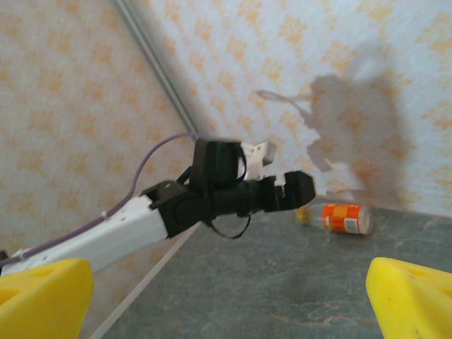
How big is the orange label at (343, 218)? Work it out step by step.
True size ≈ 7.1 cm
Endpoints: (322, 217), (358, 219)
Size in pixels = √((358 - 322)² + (219 - 217)²) = 36 px
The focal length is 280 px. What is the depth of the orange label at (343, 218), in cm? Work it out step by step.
Depth = focal length × true size / size in pixels = 280 × 7.1 / 36 = 55.2 cm
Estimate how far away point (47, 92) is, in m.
0.62
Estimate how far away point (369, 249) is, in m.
0.54
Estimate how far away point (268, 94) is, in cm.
62.0
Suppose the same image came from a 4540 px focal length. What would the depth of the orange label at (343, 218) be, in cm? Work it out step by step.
Depth = focal length × true size / size in pixels = 4540 × 7.1 / 36 = 895.4 cm
